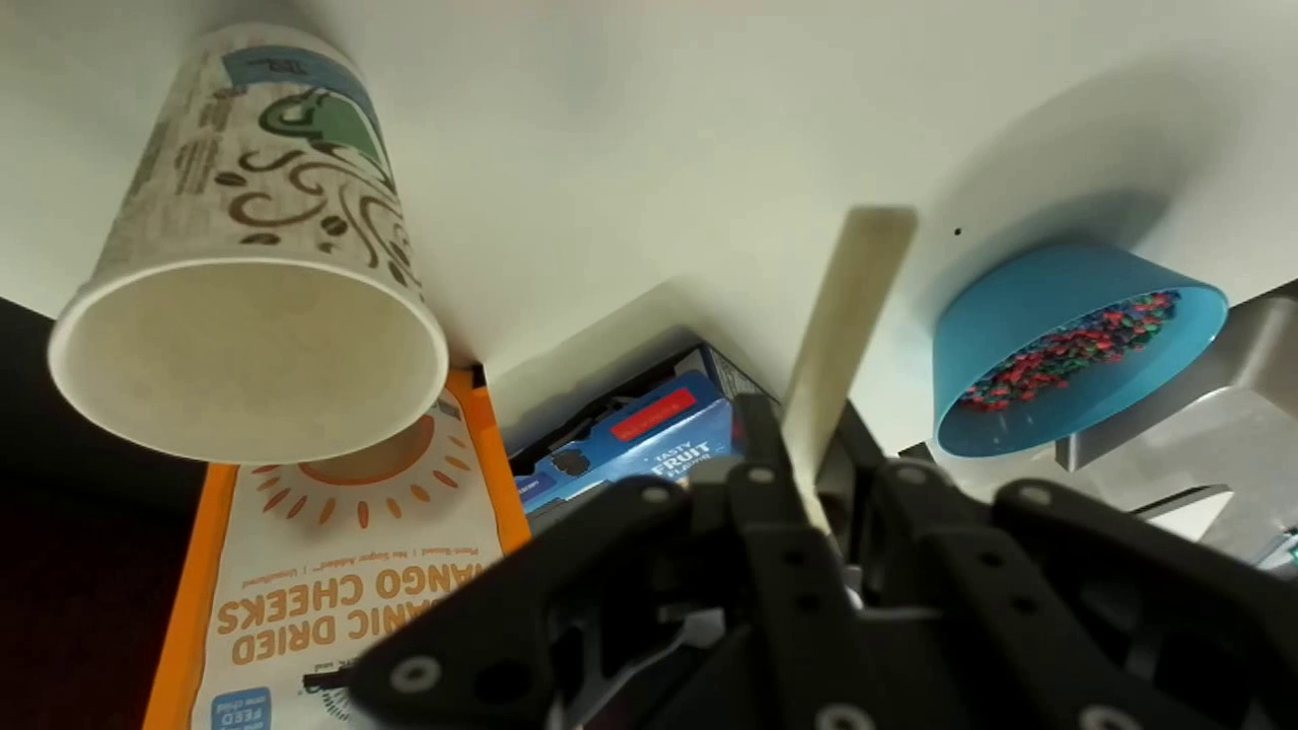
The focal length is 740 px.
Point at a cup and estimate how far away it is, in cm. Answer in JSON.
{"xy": [249, 341], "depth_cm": 23.1}
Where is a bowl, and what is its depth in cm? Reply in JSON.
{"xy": [1075, 277], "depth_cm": 40.5}
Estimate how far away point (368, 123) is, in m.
0.230
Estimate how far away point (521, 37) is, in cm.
24.9
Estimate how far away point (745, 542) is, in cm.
10.1
